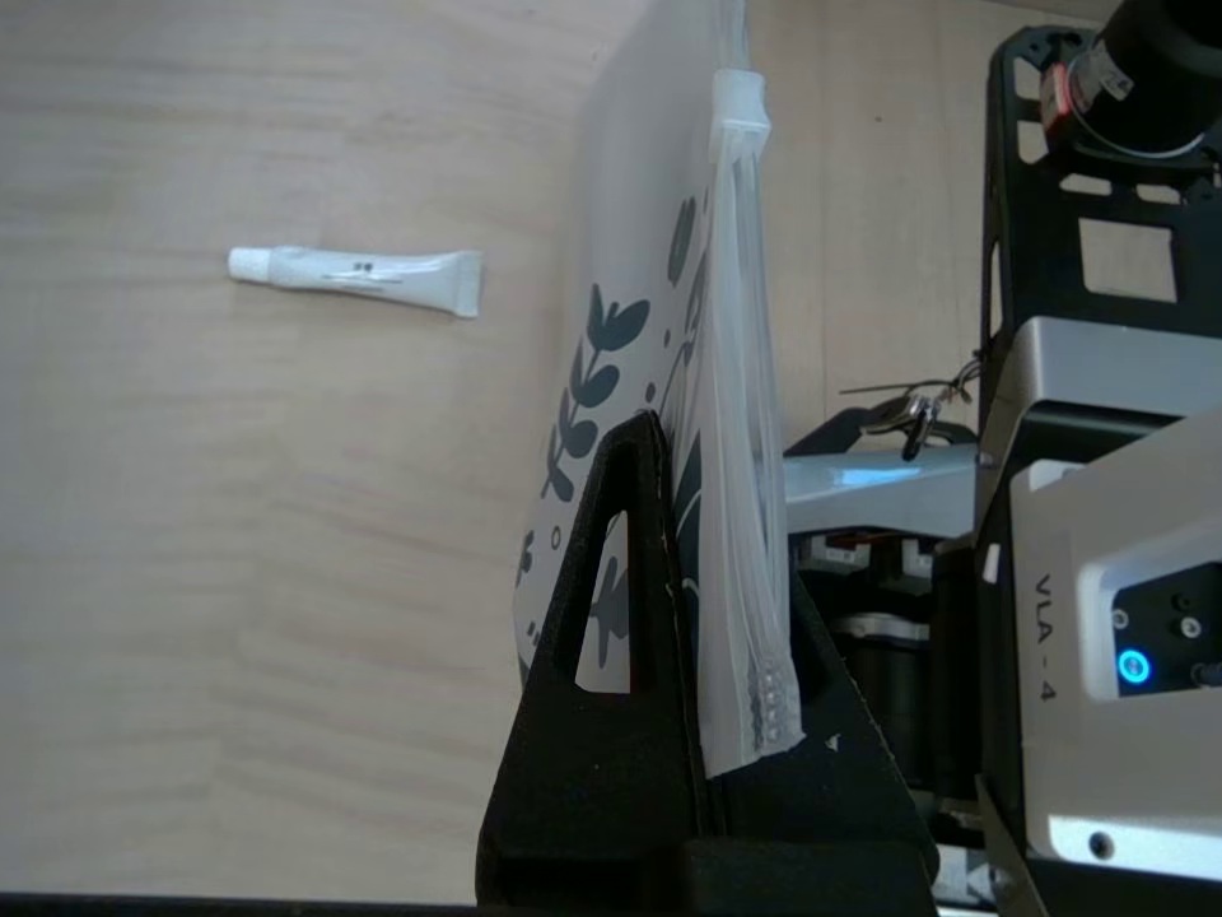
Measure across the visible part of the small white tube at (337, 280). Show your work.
True size ≈ 7.5 cm
Edge pixels: (230, 277), (479, 285)
Size in the image = √((479 - 230)² + (285 - 277)²) = 249 px
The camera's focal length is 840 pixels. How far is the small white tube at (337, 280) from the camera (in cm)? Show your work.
Distance from the camera = focal length × true size / size in the image = 840 × 7.5 / 249 = 25.3 cm
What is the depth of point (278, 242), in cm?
26.1
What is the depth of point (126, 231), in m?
0.256
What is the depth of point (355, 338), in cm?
25.3
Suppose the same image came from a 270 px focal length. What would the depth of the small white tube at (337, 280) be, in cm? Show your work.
Distance from the camera = focal length × true size / size in the image = 270 × 7.5 / 249 = 8.1 cm
